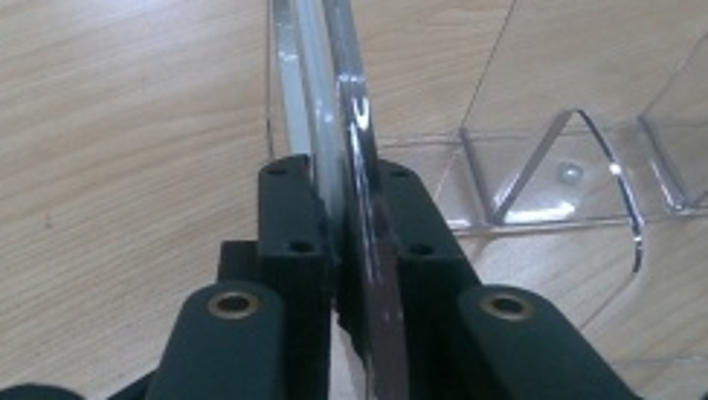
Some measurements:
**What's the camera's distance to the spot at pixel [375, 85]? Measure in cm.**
It's about 28 cm away.

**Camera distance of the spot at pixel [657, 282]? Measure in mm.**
236 mm, roughly.

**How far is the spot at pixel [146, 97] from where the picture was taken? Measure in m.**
The camera is 0.26 m from the spot at pixel [146, 97].

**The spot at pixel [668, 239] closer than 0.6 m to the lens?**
yep

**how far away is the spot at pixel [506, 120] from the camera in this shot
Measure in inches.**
I'd estimate 11 in.

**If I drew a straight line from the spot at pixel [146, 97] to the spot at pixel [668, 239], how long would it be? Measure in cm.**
I get 21 cm.

